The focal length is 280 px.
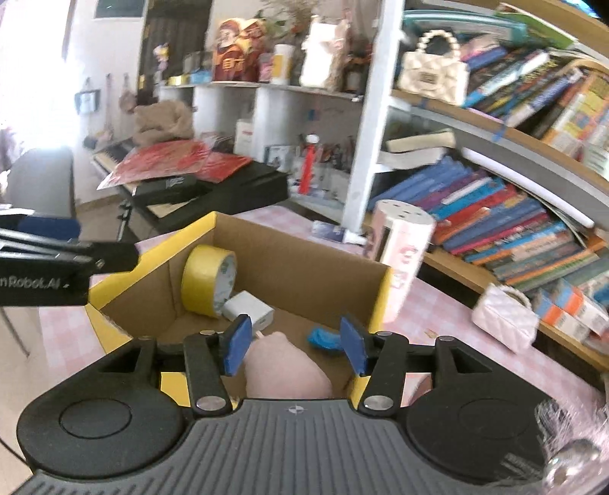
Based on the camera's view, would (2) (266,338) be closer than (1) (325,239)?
Yes

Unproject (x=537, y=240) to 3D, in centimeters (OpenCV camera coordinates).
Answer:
(47.2, -2.4, 40.0)

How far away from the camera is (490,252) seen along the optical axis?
1.573 ft

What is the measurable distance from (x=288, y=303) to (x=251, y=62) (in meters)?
0.796

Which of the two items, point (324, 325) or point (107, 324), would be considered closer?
point (107, 324)

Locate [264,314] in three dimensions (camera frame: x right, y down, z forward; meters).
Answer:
(-0.036, 0.075, 0.345)

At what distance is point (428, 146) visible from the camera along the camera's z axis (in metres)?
0.488

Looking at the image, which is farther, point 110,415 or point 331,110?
point 331,110

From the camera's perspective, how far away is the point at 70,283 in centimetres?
10.5

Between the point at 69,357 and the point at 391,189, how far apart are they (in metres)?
0.662

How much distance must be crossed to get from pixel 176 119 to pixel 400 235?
3.356 feet

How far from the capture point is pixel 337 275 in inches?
12.78

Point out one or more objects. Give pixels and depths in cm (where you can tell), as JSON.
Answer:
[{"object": "small white quilted purse", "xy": [504, 322], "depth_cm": 35.3}, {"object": "pink cylinder", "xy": [400, 248], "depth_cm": 33.1}, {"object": "yellow tape roll", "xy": [208, 280], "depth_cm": 31.9}, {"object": "white block", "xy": [249, 309]}]

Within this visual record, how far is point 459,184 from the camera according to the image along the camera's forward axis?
49.3 centimetres

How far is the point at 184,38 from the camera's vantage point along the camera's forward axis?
1.303 metres

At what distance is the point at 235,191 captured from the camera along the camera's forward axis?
2.145ft

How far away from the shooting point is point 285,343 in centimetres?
26.3

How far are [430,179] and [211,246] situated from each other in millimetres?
456
